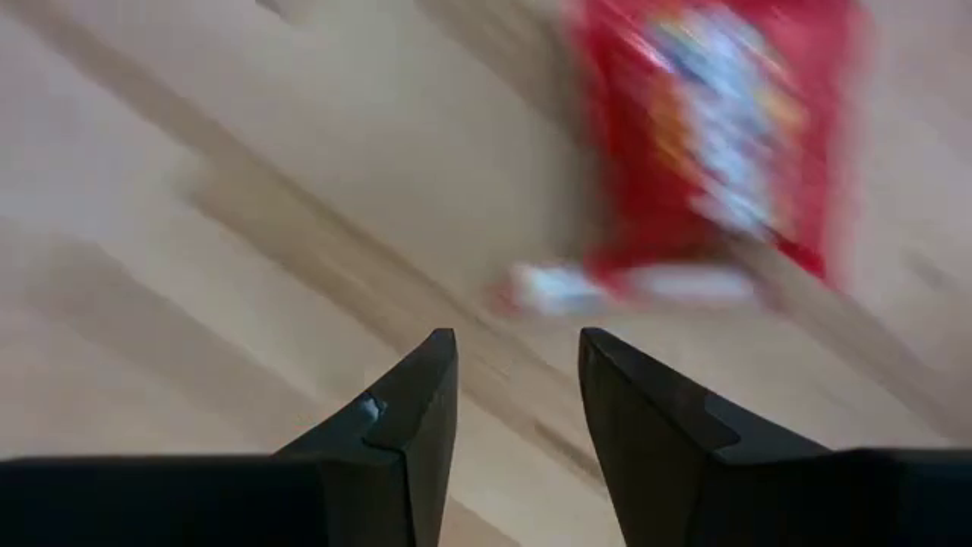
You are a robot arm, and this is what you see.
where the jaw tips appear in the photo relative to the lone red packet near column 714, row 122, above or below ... below
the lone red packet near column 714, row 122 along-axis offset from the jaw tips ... 25 mm
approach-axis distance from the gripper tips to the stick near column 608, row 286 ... 31 mm
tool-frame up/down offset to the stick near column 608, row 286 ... up: 4 mm
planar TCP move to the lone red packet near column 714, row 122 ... right: 44 mm, then up: 48 mm
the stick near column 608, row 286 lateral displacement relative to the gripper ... right: 24 mm
